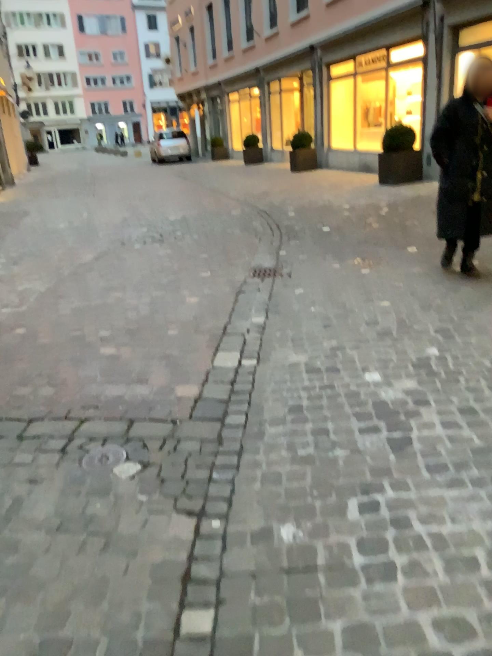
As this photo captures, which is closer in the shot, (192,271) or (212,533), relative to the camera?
(212,533)

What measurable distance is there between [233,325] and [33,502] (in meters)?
1.90

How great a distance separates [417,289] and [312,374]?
160 centimetres

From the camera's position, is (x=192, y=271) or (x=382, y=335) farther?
(x=192, y=271)

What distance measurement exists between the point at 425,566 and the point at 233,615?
56 centimetres

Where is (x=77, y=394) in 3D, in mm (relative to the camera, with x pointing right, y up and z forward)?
(-868, -381, 2789)

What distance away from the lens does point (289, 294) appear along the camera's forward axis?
4.13 metres

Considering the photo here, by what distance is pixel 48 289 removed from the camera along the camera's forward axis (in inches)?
188

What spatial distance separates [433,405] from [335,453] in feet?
1.87

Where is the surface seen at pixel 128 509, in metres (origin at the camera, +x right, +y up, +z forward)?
(-0.41, -0.67, 1.92)

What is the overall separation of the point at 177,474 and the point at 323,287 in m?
2.45

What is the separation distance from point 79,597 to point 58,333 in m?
2.38

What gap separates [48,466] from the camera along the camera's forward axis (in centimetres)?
219

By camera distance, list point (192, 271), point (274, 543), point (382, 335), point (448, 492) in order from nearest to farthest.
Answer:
1. point (274, 543)
2. point (448, 492)
3. point (382, 335)
4. point (192, 271)

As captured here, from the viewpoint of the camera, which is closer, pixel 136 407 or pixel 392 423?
pixel 392 423

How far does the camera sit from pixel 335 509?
183 cm

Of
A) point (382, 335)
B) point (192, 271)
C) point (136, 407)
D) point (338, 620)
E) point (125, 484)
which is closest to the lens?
point (338, 620)

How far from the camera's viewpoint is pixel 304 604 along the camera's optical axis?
1473 mm

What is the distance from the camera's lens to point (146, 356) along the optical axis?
3201 mm

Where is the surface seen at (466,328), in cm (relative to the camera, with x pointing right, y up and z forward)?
(136, -4, 331)

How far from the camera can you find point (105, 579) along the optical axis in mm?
1616

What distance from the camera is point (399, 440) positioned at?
2.16m

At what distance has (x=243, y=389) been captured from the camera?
274 cm
